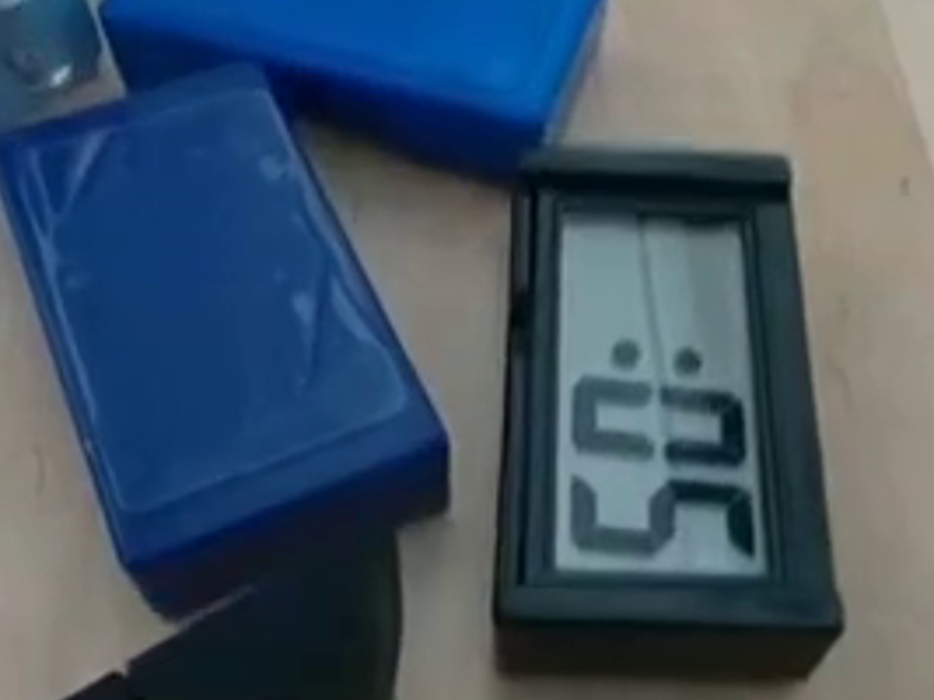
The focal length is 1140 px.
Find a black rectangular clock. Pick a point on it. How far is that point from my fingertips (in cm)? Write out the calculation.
Where the fingertips would meet: at (695, 572), depth ≈ 10.9 cm
Black rectangular clock: at (662, 526), depth ≈ 11.9 cm
Forward = object depth − fingertip depth = 11.9 − 10.9 = 1.0 cm
Right of the fingertips ≈ -0.2 cm
Down from the fingertips ≈ -0.3 cm
Distance = √(forward² + right² + down²) = √(1.0² + (-0.2)² + (-0.3)²) = 1.1 cm
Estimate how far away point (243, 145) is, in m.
0.135
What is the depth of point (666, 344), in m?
0.131
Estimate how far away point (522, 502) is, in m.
0.119
